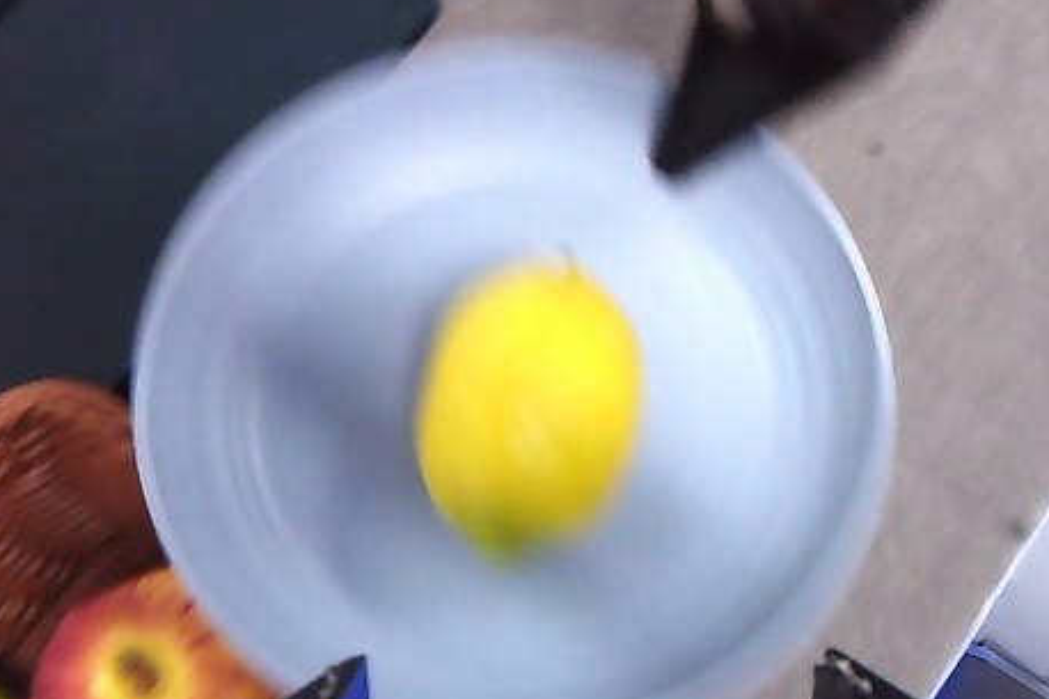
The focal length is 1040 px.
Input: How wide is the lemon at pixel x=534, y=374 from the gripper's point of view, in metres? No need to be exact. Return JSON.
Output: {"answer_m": 0.05}
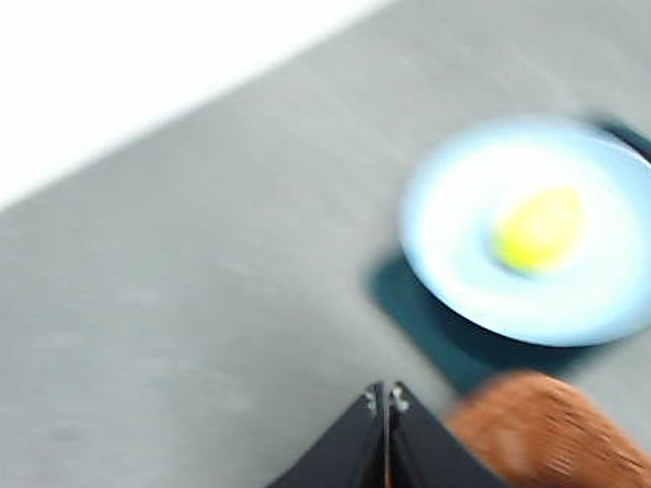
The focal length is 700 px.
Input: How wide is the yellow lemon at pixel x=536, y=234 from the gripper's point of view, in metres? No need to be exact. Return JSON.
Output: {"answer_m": 0.07}
